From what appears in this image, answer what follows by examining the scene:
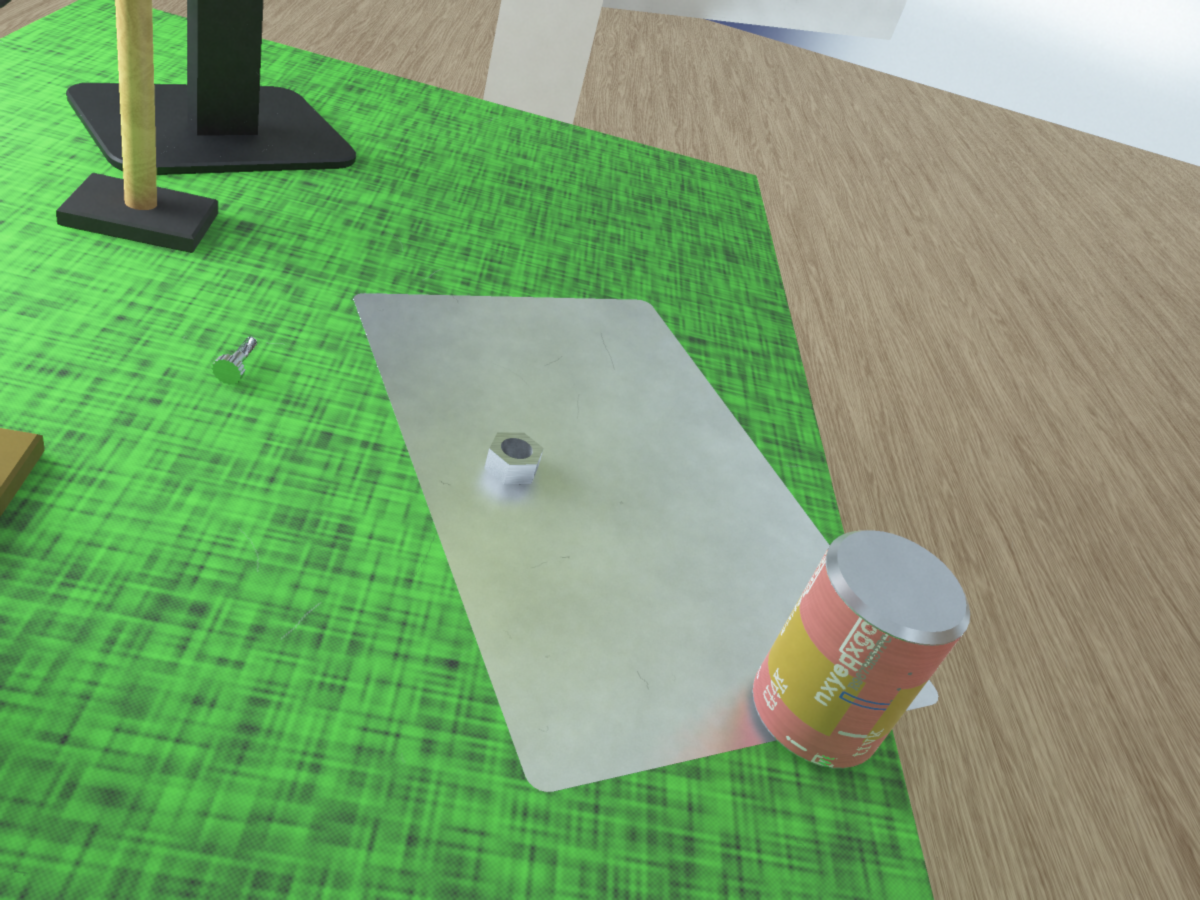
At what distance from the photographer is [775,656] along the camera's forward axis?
0.501 meters

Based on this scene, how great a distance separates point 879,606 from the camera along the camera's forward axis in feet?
1.450

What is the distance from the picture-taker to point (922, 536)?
1810mm

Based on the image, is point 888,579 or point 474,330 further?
point 474,330

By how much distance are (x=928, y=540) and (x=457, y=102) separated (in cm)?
120.1

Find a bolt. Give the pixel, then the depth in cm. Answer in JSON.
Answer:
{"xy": [233, 364], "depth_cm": 60.5}

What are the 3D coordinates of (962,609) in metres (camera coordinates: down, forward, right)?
(0.076, 0.456, 0.174)

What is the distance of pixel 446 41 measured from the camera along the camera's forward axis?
3.363 meters

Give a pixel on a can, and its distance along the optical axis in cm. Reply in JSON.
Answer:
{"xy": [858, 647], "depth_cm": 44.7}

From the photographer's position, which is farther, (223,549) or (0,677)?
(223,549)

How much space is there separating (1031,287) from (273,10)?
261.5 cm

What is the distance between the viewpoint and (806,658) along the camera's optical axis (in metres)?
0.472

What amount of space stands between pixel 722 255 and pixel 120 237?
0.550 meters

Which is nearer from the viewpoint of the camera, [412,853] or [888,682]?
[412,853]

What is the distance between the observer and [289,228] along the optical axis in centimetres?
78.7

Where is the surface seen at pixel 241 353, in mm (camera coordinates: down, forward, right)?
(-63, 622, -234)

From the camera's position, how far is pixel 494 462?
0.607m

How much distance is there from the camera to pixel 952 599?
460mm

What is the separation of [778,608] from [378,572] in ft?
0.794
